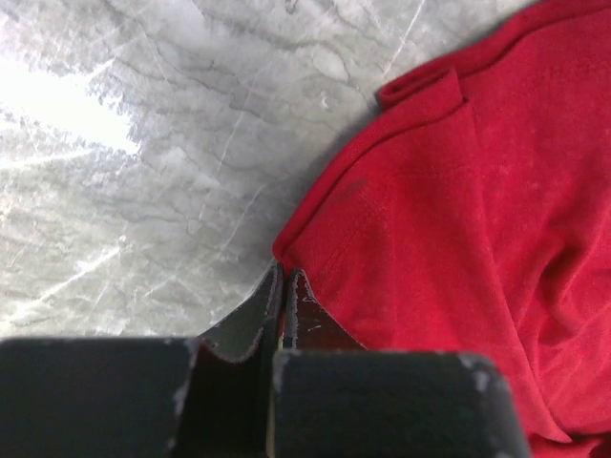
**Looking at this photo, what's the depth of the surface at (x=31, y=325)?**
That's 154 millimeters.

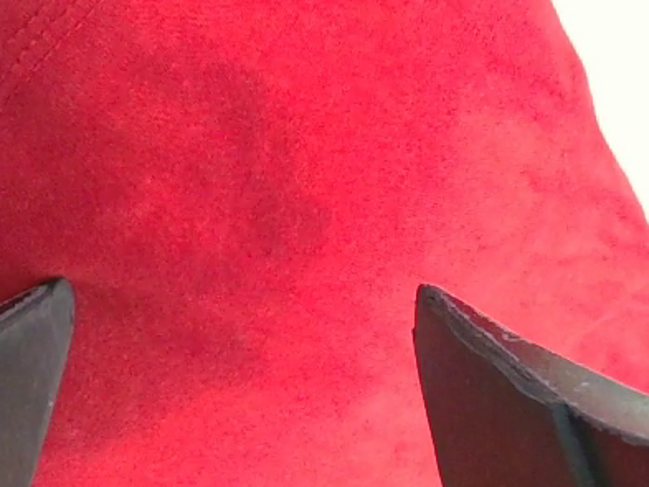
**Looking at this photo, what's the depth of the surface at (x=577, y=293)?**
That's 272 millimeters.

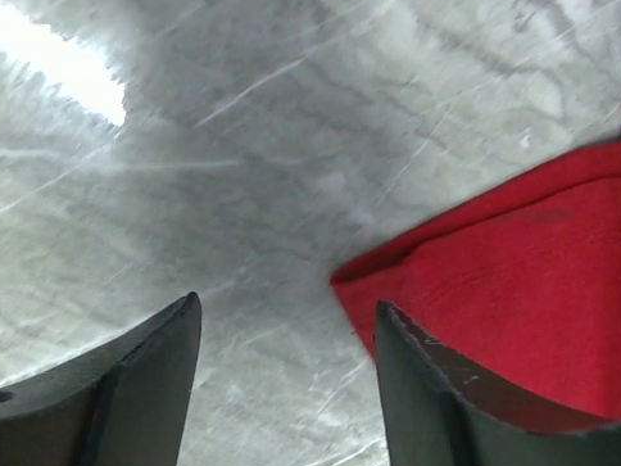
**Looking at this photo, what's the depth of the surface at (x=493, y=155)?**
That's 148 millimeters.

